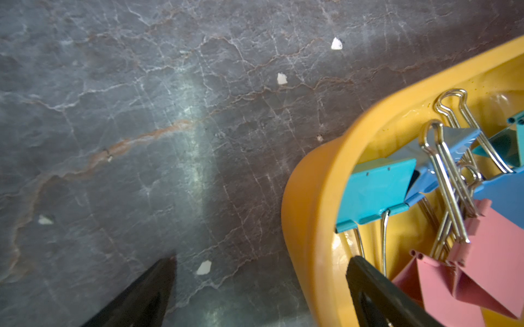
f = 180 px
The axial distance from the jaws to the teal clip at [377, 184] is 2.1 centimeters.
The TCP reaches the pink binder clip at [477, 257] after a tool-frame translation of 11.6 centimeters right, 0.2 centimeters up and 0.3 centimeters forward.
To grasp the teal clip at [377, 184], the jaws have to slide right.
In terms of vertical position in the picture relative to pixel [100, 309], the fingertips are further up.
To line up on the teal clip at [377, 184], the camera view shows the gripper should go up.
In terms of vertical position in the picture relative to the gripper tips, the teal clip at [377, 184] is further up.
